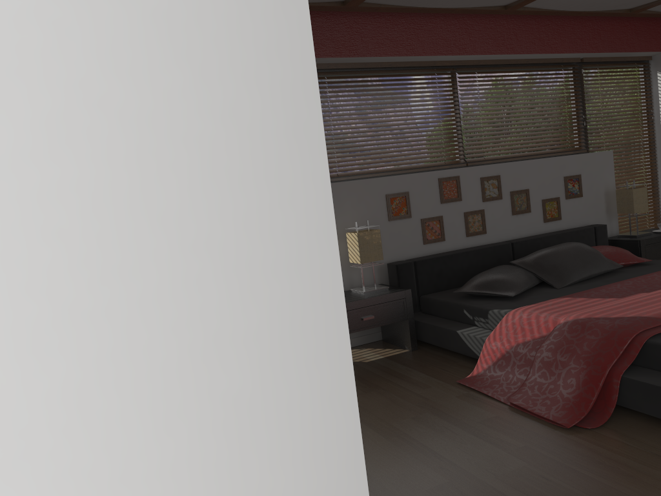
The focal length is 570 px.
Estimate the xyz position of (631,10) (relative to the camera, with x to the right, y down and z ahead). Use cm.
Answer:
(262, -207, 498)

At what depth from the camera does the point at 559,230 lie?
15.9 feet

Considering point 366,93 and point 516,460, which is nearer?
point 516,460

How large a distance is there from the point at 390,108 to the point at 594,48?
213 cm

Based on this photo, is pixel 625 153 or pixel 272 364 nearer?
pixel 272 364

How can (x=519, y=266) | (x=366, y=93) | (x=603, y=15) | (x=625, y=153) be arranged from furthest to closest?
(x=625, y=153) → (x=603, y=15) → (x=366, y=93) → (x=519, y=266)

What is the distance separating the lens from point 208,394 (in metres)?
0.43

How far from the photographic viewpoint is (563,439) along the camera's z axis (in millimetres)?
2378

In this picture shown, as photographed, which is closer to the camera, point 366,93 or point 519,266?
point 519,266

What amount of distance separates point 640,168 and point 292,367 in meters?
6.32

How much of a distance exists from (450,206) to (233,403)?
4233mm

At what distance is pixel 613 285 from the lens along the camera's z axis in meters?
3.56

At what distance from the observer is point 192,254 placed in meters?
0.42

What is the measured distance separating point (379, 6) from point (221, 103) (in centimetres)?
389

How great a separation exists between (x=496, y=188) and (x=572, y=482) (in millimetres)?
3002

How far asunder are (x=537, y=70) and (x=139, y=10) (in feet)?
17.7

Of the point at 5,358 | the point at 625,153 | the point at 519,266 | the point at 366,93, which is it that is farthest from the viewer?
the point at 625,153

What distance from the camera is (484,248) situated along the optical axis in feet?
14.5

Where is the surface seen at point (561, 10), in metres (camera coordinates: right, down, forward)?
(1.87, -1.93, 4.65)

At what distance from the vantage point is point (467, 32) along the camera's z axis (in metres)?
4.65

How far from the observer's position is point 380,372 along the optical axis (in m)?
3.53

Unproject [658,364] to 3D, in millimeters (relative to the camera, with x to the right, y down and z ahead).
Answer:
(1431, 509, 2501)

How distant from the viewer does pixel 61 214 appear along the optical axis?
381mm
